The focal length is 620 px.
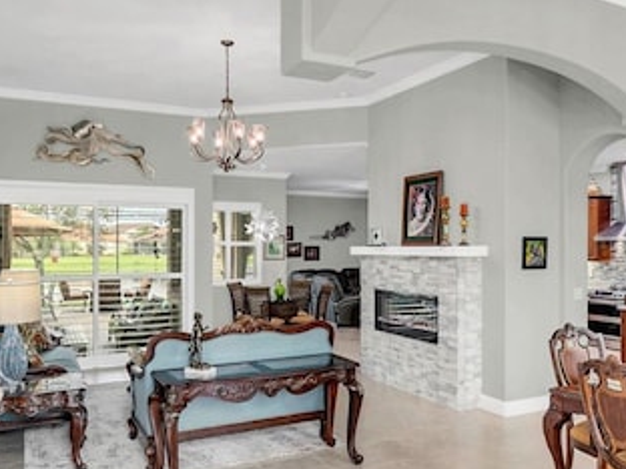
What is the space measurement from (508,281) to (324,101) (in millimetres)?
3425

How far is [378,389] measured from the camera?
660cm

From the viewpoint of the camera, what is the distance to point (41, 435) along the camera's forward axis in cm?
518

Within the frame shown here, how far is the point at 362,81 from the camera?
22.3ft

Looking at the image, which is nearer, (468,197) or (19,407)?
(19,407)

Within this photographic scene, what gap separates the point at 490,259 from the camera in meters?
5.72

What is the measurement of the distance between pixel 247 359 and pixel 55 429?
2.03 m

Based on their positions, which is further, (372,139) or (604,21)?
(372,139)

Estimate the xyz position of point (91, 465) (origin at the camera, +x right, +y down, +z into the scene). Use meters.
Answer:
(-1.56, 1.65, 4.44)

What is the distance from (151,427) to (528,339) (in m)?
3.48

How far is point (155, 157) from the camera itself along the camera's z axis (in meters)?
7.75

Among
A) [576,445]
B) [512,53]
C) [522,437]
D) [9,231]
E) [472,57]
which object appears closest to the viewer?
[576,445]

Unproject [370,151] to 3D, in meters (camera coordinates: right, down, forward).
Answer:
(0.72, -1.03, 7.60)

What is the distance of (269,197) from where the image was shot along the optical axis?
36.1ft

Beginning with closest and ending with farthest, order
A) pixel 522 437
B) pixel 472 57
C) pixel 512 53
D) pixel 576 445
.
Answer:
pixel 576 445
pixel 512 53
pixel 522 437
pixel 472 57

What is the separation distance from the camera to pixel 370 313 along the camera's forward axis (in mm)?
7243

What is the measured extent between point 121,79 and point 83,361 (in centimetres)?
336

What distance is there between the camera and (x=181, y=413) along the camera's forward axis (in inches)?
168

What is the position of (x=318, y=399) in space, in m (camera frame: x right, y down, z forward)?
(0.05, 1.31, 4.86)

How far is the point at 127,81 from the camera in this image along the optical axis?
22.1ft

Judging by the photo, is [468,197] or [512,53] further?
[468,197]

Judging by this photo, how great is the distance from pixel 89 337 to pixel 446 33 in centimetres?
576

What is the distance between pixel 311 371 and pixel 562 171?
329cm
